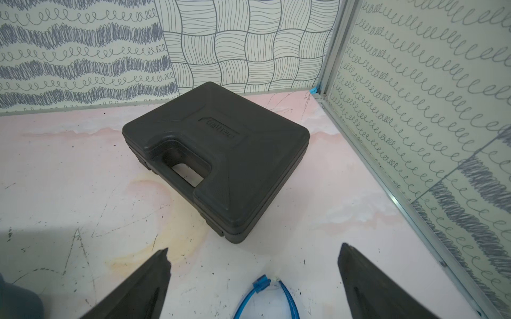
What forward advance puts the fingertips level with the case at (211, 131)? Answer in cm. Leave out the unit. 18.7
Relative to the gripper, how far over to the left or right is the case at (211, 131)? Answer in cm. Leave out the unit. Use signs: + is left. +6.2
